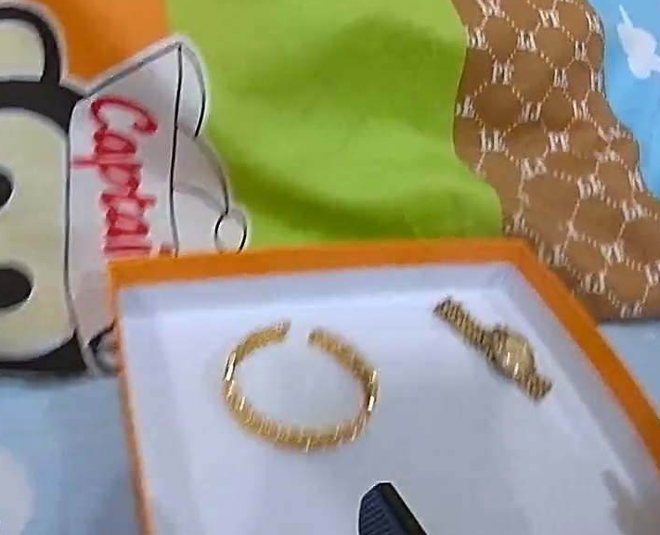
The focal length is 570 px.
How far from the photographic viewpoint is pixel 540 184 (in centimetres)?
31.3

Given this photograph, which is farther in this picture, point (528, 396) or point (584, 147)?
point (584, 147)

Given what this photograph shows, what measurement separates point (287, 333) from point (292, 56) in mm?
120

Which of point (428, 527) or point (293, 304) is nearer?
point (428, 527)

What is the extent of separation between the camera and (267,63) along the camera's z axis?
23.7cm

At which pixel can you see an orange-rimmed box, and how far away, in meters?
[628, 405], 0.224 meters

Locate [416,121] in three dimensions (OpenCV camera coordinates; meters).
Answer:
(0.046, -0.074, 0.284)

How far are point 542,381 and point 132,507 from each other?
0.599ft

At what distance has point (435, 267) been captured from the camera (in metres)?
0.27

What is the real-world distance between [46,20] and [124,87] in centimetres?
4.4

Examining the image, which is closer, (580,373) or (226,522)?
(226,522)

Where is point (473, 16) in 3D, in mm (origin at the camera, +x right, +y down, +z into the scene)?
(84, -134, 282)

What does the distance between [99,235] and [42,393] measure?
0.07 meters

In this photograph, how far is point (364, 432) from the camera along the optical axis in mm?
203

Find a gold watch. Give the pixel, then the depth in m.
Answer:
[498, 350], 0.251 m

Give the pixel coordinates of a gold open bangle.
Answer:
(301, 387)

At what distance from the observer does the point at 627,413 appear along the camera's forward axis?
0.22 m

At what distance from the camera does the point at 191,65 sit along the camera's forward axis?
224 mm

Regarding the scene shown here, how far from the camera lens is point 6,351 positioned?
0.631 feet

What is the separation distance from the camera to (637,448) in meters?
0.21

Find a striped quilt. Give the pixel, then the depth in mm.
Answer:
[266,16], 233 mm
